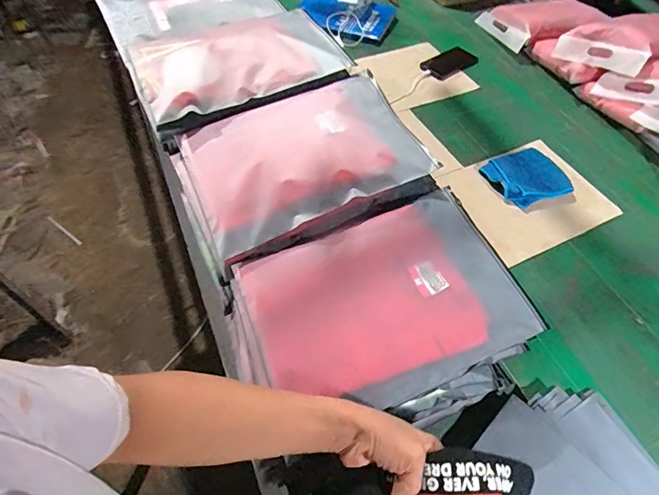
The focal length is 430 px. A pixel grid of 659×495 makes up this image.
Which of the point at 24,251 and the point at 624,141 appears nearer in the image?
the point at 624,141

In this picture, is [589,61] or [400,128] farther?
[589,61]

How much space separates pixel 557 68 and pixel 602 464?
0.975m

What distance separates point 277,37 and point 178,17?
10.13 inches

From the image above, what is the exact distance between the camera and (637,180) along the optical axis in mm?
894

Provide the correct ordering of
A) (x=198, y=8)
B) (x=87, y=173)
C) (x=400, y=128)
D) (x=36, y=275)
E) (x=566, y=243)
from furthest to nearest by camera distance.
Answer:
(x=87, y=173)
(x=36, y=275)
(x=198, y=8)
(x=566, y=243)
(x=400, y=128)

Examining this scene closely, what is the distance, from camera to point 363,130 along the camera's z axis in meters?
0.667

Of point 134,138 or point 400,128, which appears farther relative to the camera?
point 134,138

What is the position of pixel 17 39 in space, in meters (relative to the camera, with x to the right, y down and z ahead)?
(-1.540, -1.032, 2.279)

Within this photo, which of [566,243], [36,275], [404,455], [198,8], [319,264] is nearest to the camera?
[404,455]

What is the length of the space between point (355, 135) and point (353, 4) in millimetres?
887

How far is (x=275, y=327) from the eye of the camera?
21.69 inches

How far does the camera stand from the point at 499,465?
0.416 metres

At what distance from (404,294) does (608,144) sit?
797 millimetres

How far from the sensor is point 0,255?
5.586 feet

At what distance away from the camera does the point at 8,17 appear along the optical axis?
2220 mm

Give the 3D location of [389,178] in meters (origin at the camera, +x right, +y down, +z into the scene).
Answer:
(0.089, -0.101, 0.623)

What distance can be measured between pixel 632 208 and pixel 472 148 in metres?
0.371

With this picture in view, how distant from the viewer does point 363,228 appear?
609mm

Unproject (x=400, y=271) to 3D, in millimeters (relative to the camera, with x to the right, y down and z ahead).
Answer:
(97, 32, 566)

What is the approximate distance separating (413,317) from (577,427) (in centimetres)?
29.7

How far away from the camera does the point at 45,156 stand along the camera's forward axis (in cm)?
210.4

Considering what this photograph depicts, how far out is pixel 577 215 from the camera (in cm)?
82.2
